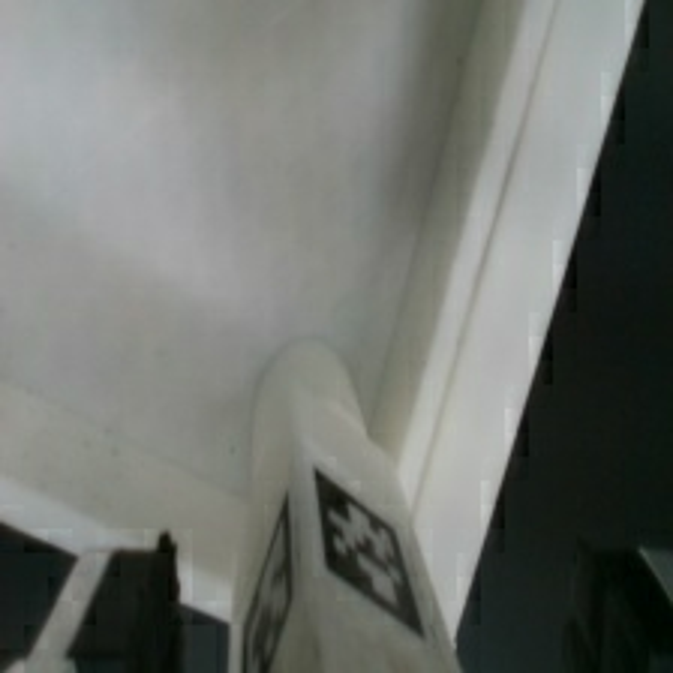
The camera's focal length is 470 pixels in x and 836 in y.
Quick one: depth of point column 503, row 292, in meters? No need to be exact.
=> Approximately 0.12m.
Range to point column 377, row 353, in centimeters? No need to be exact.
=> Maybe 15cm.
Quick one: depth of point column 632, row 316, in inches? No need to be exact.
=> 6in or so.
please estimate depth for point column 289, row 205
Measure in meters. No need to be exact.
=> About 0.14m from the camera.
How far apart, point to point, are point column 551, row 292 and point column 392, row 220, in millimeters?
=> Approximately 46mm.
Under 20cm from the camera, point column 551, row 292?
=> yep
